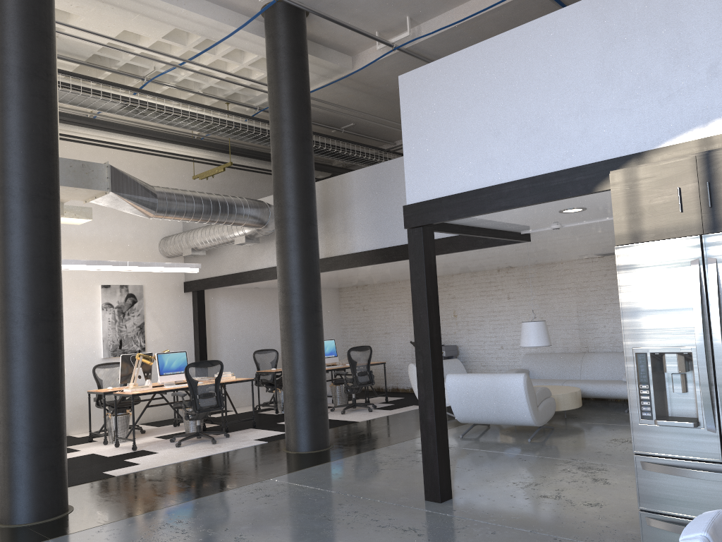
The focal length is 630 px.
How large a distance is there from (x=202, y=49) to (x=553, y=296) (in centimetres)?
671

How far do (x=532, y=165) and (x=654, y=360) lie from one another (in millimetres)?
1727

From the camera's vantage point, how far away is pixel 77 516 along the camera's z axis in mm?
5165

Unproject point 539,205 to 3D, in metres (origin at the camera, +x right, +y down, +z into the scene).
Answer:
(1.41, -0.59, 4.94)

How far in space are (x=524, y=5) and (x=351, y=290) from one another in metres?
7.52

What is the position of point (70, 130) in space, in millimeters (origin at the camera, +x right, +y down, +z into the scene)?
(-4219, -2170, 9068)

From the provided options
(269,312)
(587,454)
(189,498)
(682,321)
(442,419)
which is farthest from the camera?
(269,312)

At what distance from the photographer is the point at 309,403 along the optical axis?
7306 mm

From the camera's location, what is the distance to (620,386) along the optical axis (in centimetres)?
872

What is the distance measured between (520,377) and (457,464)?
1379 millimetres

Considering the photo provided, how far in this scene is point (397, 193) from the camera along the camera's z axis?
25.8 feet

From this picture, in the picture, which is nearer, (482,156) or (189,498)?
(482,156)

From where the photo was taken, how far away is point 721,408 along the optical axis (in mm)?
2939

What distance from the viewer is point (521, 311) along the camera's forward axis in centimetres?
1098

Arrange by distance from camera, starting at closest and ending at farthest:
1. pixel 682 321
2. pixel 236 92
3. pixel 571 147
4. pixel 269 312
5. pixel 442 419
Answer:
pixel 682 321 → pixel 571 147 → pixel 442 419 → pixel 236 92 → pixel 269 312

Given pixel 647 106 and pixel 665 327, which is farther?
pixel 647 106

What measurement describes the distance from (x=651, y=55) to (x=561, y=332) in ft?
23.5

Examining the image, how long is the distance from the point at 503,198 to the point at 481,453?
321cm

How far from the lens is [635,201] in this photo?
10.9ft

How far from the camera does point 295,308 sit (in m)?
7.37

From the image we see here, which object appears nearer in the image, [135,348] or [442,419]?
[442,419]

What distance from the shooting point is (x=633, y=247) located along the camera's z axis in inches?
128

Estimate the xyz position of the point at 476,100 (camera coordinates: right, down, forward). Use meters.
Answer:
(0.88, -1.36, 4.72)
